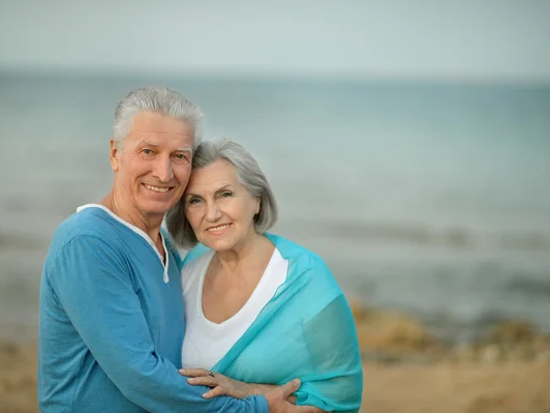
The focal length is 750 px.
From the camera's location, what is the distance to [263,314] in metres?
2.45

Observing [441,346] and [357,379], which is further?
[441,346]

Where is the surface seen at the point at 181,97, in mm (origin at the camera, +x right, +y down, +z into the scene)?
(-289, -335, 2311)

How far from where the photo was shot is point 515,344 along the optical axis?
773 centimetres

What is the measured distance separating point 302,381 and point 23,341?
583 centimetres

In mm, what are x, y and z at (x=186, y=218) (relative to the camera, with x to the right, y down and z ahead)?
(-316, 44, 2676)

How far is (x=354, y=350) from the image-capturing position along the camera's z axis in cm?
252

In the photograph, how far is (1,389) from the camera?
19.1 ft

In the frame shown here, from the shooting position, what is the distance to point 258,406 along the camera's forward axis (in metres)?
2.29

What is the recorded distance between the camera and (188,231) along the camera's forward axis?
269 cm

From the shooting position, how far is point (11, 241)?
993 centimetres

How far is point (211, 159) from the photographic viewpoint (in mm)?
2483

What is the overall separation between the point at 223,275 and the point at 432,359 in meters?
4.97

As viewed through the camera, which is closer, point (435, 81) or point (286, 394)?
point (286, 394)

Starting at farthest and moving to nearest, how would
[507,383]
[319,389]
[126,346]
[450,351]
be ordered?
[450,351], [507,383], [319,389], [126,346]

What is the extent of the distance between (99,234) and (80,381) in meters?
0.44

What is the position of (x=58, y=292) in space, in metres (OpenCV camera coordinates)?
(-0.60, 0.24, 2.09)

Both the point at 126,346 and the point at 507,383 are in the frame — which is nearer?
the point at 126,346

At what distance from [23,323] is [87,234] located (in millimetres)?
6469

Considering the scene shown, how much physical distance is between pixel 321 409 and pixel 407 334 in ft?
17.9

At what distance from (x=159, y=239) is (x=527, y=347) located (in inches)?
240

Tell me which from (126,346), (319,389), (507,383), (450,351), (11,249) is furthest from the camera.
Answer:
(11,249)

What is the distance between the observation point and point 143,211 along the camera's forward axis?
2.30 m
